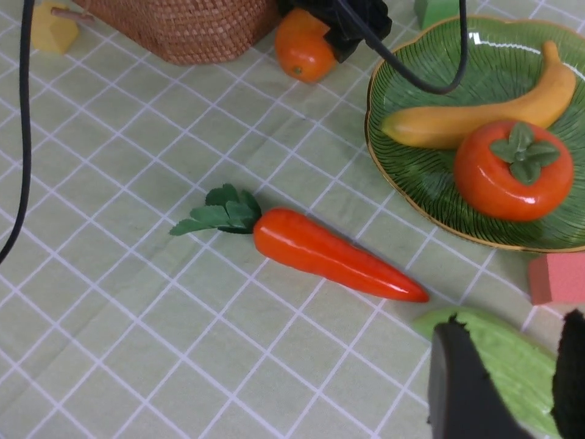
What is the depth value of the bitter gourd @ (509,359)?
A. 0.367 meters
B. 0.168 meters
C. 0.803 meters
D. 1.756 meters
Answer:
A
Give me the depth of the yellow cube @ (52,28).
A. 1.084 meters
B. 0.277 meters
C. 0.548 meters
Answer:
C
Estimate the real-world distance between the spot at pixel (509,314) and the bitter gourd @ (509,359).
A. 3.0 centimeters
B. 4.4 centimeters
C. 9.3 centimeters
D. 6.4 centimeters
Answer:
D
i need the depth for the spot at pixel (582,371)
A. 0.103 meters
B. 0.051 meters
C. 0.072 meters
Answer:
A
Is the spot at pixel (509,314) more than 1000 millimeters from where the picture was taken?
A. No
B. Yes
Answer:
A
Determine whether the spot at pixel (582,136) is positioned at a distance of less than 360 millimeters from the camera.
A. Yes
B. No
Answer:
B
